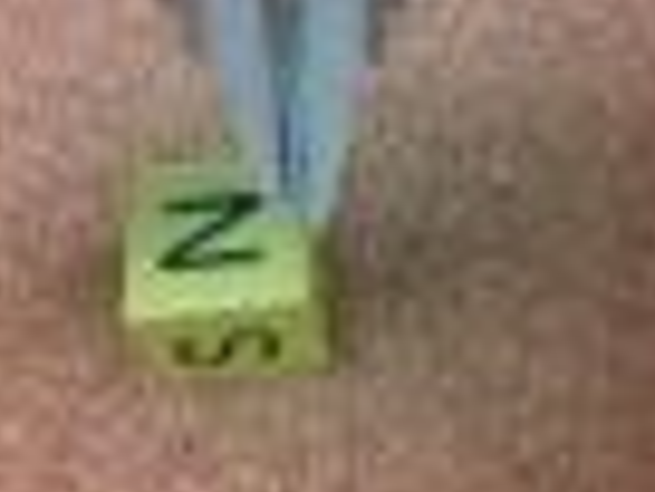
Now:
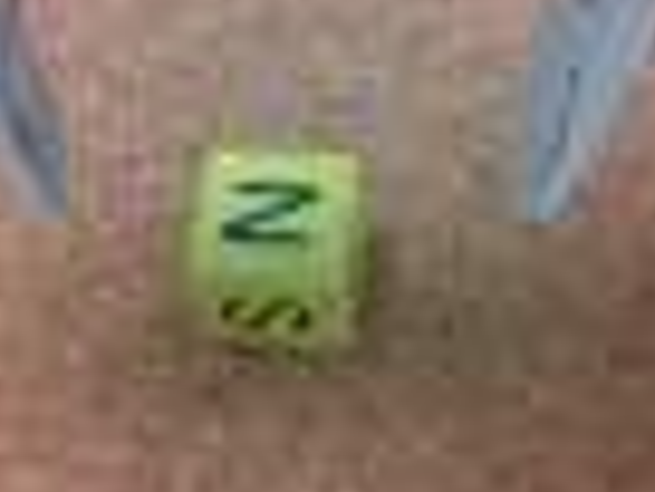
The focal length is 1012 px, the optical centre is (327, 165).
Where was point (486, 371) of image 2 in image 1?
[481, 361]
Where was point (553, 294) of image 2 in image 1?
[536, 262]
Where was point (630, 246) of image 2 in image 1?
[607, 194]
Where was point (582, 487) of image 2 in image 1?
[613, 470]
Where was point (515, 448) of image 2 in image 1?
[531, 442]
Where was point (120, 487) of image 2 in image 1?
out of view
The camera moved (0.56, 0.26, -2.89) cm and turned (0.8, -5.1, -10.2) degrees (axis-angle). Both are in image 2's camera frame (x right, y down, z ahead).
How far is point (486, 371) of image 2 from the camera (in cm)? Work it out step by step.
Match in image 1: (481, 361)
Lens distortion: small
Corrected for the turn = (481, 361) rotated by (-0.8, 5.1, 10.2) degrees = (535, 412)
Shift in x = 535 − 486 = 49 px
Pixels from centre = 535 − 327 = 208 px
Depth = (focal length × move right − pixels from centre × move ahead) ÷ shift = (1012 × 0.56 − 208 × (-2.89)) ÷ 49 = (566.72 − (-601.12)) ÷ 49 = 1167.84 ÷ 49 = 23.8 cm
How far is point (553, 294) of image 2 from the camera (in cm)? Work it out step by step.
Match in image 1: (536, 262)
Lens distortion: small
Corrected for the turn = (536, 262) rotated by (-0.8, 5.1, 10.2) degrees = (609, 323)
Shift in x = 609 − 553 = 56 px
Pixels from centre = 609 − 327 = 282 px
Depth = (focal length × move right − pixels from centre × move ahead) ÷ shift = (1012 × 0.56 − 282 × (-2.89)) ÷ 56 = (566.72 − (-814.98)) ÷ 56 = 1381.7 ÷ 56 = 24.7 cm
